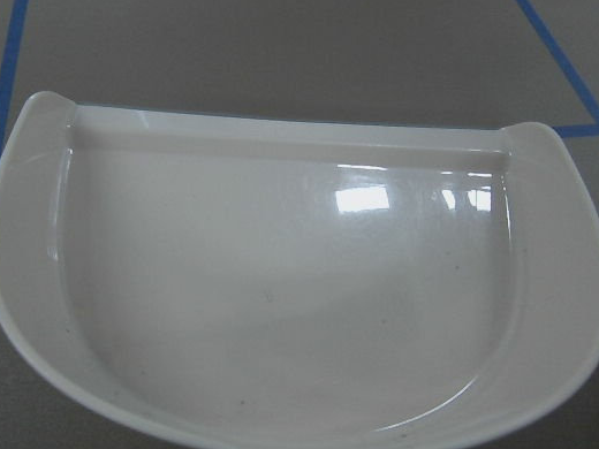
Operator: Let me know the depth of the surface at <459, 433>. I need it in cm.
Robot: It's 20.2 centimetres away.
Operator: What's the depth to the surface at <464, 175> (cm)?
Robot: Estimated at 30.6 centimetres.
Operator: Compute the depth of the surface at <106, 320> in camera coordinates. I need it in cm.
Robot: About 24.9 centimetres from the camera.
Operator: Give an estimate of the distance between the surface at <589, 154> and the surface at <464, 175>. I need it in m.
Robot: Roughly 0.104 metres.
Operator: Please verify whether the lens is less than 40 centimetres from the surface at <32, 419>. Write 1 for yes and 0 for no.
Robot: 1
